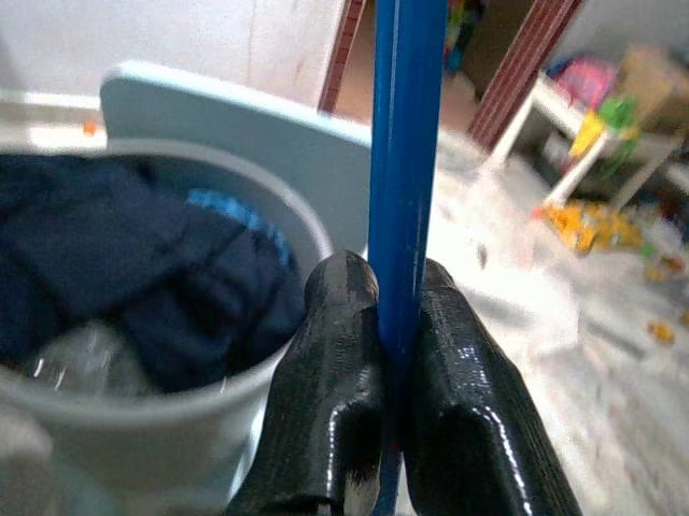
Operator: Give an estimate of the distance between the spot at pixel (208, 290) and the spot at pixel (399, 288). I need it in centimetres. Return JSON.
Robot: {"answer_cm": 33.7}
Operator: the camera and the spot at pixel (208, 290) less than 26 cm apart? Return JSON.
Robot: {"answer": false}
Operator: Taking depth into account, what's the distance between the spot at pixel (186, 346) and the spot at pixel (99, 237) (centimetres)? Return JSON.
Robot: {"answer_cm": 11.0}
